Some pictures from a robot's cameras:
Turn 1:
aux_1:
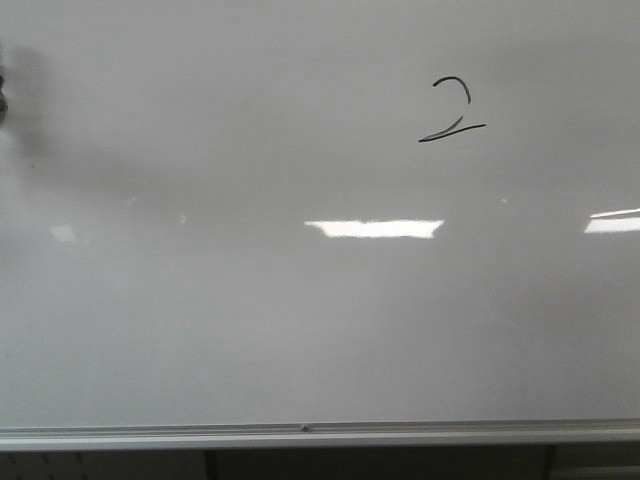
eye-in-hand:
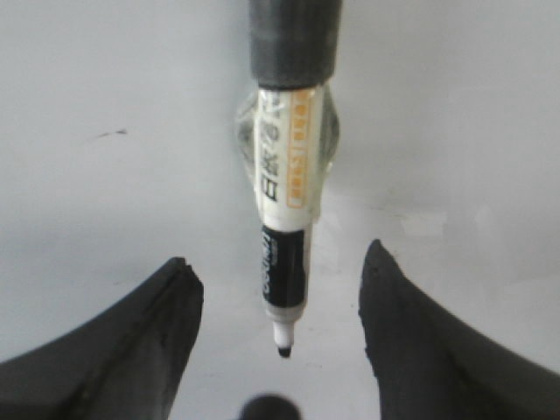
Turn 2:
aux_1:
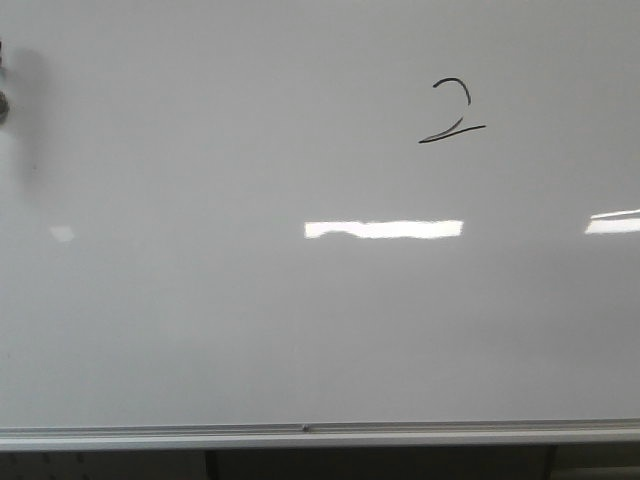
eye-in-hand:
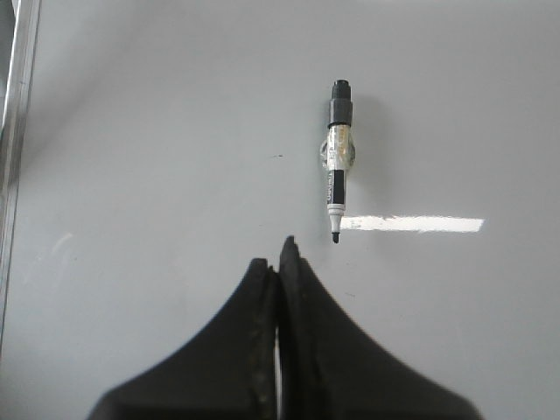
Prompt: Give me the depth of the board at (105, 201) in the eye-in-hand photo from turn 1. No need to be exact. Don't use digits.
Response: fourteen centimetres

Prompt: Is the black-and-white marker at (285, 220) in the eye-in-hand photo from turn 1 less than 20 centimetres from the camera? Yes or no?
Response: yes

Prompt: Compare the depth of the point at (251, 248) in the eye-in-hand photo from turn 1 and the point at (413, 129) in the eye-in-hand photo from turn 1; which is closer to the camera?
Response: the point at (413, 129) in the eye-in-hand photo from turn 1

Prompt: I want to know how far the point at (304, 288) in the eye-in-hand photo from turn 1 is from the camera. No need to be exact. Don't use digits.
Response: thirteen centimetres

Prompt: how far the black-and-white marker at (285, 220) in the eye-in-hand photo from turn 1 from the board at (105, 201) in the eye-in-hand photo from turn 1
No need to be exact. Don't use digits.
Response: seven centimetres

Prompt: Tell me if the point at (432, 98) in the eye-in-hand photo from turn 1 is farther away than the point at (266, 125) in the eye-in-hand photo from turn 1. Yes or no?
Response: yes

